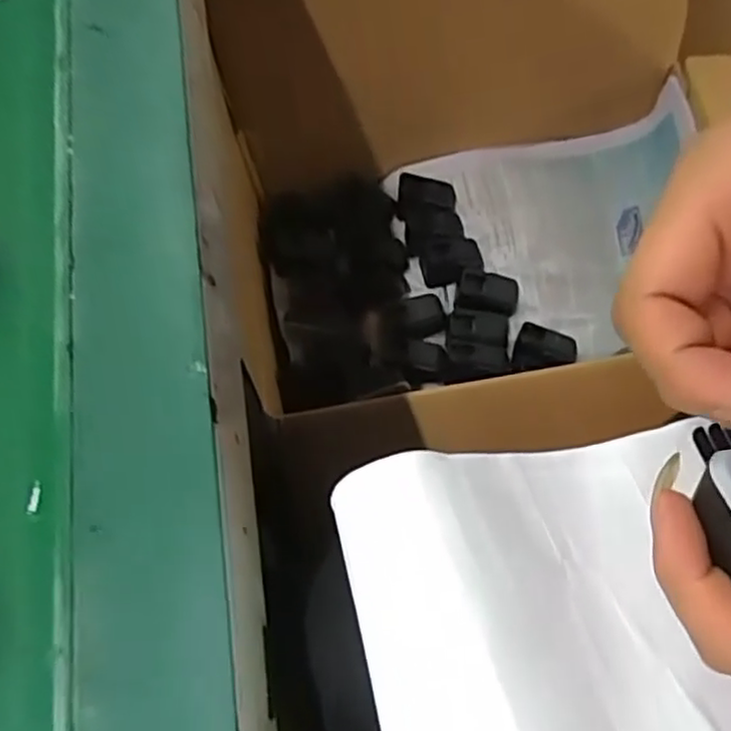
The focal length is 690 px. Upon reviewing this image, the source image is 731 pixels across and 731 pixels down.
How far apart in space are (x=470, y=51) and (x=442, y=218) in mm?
159

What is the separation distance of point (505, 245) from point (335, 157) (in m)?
0.219

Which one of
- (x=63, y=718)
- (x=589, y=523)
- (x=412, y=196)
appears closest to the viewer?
(x=63, y=718)

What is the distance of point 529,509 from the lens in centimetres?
25.4

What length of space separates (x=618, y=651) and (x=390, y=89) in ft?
2.326

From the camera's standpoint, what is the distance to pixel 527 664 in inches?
8.15

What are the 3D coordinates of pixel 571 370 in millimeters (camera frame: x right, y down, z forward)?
(192, 6, 629)

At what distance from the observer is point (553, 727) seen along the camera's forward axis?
0.195m

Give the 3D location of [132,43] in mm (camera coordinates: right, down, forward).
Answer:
(-108, -148, 394)

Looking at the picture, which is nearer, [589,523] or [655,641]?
[655,641]

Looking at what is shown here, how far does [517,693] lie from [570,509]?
0.087m

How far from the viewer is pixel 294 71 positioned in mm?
794

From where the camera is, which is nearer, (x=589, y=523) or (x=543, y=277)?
(x=589, y=523)

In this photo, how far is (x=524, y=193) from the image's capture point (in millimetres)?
849

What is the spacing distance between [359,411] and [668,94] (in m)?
0.510

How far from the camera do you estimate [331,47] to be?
78.1 cm

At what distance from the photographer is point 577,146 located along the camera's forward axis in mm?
862

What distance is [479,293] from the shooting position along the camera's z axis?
0.755 metres

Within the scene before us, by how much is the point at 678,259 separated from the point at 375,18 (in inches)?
26.07

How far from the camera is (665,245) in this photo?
0.541 feet

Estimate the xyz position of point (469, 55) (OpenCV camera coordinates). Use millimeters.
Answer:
(115, -307, 790)

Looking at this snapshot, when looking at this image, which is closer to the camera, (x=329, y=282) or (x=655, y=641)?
(x=655, y=641)

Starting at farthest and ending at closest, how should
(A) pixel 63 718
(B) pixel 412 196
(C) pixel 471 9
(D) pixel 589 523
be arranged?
(B) pixel 412 196
(C) pixel 471 9
(D) pixel 589 523
(A) pixel 63 718
